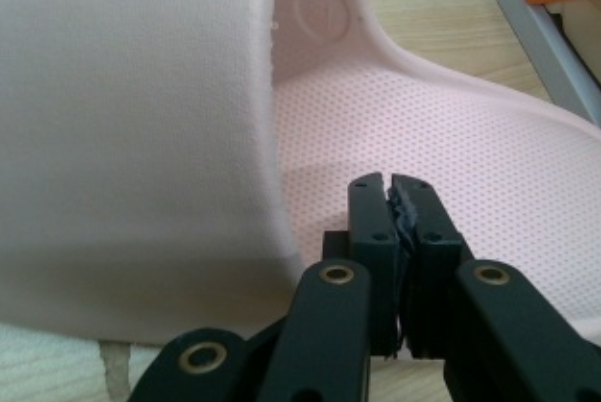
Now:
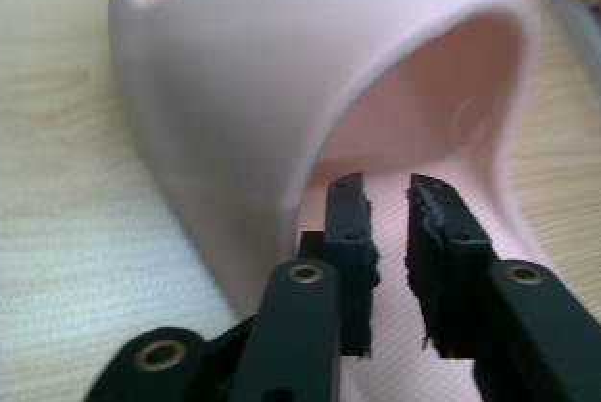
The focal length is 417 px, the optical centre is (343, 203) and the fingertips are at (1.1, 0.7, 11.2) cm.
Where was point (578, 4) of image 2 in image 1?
[536, 13]
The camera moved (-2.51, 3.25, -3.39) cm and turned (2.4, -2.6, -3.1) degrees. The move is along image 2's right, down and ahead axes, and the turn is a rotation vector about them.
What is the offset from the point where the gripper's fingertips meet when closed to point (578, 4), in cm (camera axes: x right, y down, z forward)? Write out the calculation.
Same point in image 1: (536, 13)
Lens distortion: small
With the camera's turn undone = (536, 13) rotated by (-2.4, 2.6, 3.1) degrees = (565, 41)
Shift in y = 41 − 4 = 37 px
Pixels from centre = 41 − 203 = -162 px
Depth = (focal length × move down − pixels from centre × move ahead) / shift = (417 × 3.25 − (-162) × (-3.39)) / 37 = (1355.25 − 549.18) / 37 = 806.07 / 37 = 21.8 cm
Right of the camera ≈ 12.4 cm
Down from the camera ≈ -10.5 cm
Offset = (right, down, depth) − fingertips = (12.4, -10.5, 21.8) − (1.1, 0.7, 11.2) = (11.3, -11.2, 10.6) cm
If I closed now, would that point be between the fingertips? no
